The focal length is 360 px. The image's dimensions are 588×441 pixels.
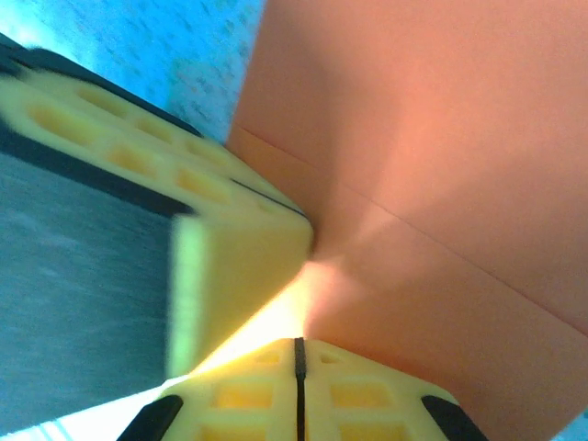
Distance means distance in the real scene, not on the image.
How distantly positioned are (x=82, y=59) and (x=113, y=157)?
0.309ft

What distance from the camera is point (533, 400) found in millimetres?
70

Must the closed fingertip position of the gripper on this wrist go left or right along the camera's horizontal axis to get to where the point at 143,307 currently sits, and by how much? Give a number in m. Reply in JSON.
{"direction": "left", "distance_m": 0.025}

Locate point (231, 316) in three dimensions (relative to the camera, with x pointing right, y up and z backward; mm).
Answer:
(-12, -18, -68)

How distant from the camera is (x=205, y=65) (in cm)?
9.5

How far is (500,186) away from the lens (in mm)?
64

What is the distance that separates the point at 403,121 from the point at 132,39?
88 millimetres

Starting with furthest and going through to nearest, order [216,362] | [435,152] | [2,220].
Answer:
[216,362]
[435,152]
[2,220]

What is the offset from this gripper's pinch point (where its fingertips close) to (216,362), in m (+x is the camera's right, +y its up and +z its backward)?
(-0.028, -0.012, -0.027)

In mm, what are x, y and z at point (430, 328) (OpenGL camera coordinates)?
(29, -23, -78)

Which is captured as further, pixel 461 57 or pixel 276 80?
pixel 276 80

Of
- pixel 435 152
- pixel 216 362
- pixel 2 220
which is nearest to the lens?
pixel 2 220

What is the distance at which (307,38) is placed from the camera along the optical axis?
0.256ft

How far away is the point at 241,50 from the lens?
88mm

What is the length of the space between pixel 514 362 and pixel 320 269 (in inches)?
1.76

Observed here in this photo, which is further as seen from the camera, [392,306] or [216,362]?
[216,362]

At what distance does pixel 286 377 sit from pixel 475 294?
41 millimetres

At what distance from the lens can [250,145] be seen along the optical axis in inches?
3.67

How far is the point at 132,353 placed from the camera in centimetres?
6.0

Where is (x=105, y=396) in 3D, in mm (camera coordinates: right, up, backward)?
(-34, -31, -64)

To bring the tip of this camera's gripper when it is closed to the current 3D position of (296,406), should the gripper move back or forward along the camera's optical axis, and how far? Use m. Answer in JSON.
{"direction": "back", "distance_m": 0.032}

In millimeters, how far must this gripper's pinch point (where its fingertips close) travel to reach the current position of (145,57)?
98

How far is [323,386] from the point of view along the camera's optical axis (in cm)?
6.6

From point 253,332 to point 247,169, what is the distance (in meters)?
0.049

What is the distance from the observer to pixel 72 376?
0.059 metres

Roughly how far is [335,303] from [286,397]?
3.2cm
